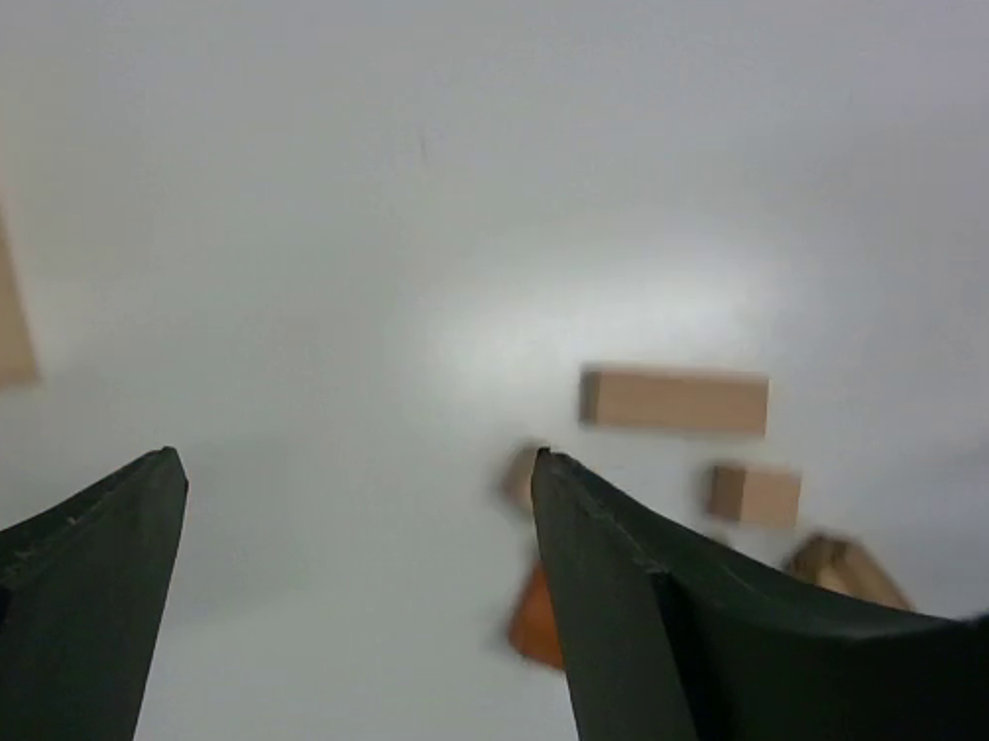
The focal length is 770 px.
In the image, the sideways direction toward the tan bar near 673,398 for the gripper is right.
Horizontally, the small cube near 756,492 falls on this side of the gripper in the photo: right
